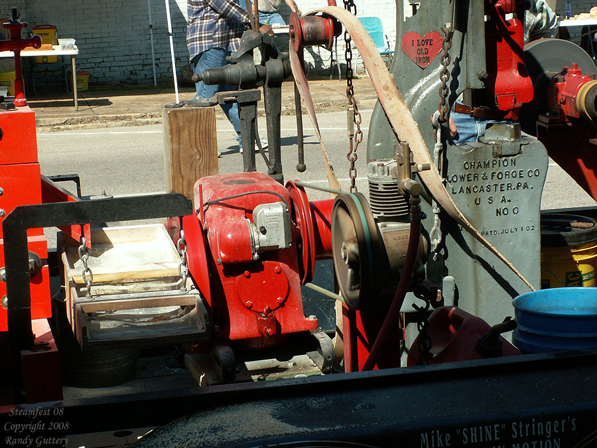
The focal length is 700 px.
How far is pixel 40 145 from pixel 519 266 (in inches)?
307

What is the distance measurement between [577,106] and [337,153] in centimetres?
512

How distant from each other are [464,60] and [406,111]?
0.47 metres

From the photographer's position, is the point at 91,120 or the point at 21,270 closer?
the point at 21,270

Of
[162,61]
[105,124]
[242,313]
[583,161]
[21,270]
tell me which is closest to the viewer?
[21,270]

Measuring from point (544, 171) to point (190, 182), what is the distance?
184cm

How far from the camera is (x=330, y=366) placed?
2.85 meters

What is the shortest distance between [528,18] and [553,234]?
17.2 feet

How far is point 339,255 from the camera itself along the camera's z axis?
7.85ft

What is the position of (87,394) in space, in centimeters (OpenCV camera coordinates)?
(-94, 76, 313)

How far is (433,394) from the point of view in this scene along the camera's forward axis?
1.61 m

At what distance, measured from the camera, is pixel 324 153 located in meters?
2.68

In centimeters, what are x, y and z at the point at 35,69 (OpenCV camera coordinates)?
(-529, -311, 1412)

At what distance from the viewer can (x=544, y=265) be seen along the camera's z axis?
3162mm

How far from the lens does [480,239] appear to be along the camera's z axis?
8.45 feet

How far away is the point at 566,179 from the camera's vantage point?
276 inches

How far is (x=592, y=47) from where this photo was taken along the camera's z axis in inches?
558

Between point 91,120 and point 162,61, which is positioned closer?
point 91,120

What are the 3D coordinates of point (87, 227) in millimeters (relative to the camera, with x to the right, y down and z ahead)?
(-951, 15, 3160)

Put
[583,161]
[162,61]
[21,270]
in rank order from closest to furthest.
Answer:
[21,270], [583,161], [162,61]

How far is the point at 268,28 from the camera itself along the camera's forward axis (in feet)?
12.9

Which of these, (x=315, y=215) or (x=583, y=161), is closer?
(x=315, y=215)

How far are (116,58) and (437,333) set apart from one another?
13.4m
